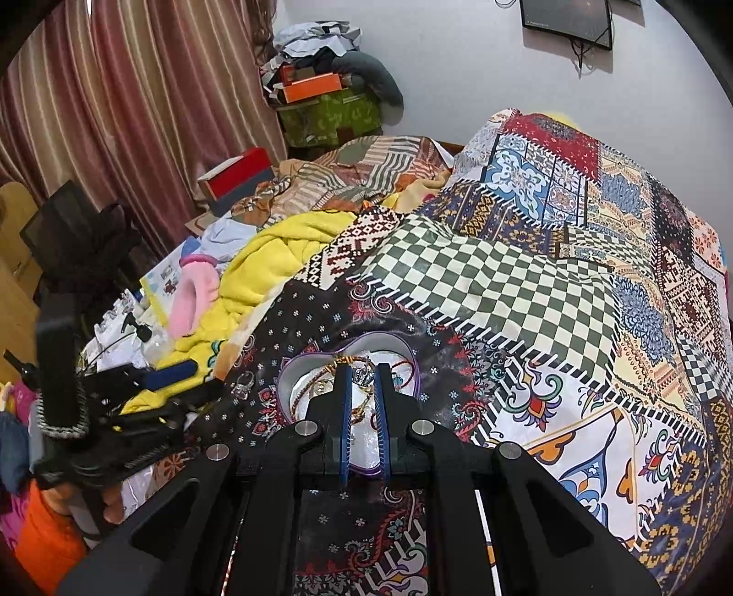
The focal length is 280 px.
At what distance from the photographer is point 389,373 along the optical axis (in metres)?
0.112

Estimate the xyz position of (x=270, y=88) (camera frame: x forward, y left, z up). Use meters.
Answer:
(1.215, 0.495, 1.223)

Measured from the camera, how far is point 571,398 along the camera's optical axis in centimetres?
15.2

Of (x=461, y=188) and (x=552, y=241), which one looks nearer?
(x=552, y=241)

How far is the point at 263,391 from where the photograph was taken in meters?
0.246

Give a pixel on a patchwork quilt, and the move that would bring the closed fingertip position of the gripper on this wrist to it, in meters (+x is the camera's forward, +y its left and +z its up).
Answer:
(504, 284), offset (0.105, -0.133, 0.054)

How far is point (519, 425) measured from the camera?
6.64 inches

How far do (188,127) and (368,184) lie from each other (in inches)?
46.40

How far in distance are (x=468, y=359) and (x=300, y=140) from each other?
1618mm

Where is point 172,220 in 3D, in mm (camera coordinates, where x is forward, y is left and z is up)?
(1288, 1028, 461)

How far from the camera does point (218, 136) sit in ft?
4.190

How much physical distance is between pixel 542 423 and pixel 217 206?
1.133 m

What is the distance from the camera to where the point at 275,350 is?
27.0cm

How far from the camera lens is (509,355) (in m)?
0.196

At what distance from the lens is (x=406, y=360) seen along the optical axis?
0.190 metres

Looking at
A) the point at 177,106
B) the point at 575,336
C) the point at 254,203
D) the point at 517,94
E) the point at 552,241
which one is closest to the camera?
the point at 575,336

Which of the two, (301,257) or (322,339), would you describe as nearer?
(322,339)

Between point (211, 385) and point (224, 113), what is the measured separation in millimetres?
1670

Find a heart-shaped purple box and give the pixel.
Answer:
(412, 362)
